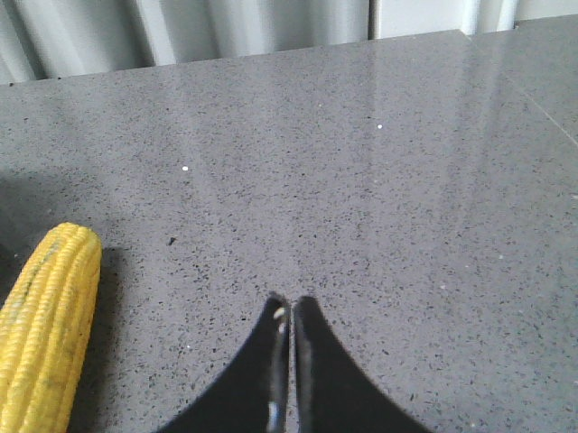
1. How far into the scene is point (455, 222), counting from the camera? Roughly is fine.
Around 0.33 metres
2. what is distance of point (129, 173) to the camera
Roughly is fine.
Around 0.41 metres
3. Say whether point (327, 100) is located less than 0.64 metres from the camera that shot this. Write 1 for yes and 0 for no.
1
4. How far is point (488, 149) beyond point (49, 368) as seen from the camera? Roughly is fine.
Around 0.17 metres
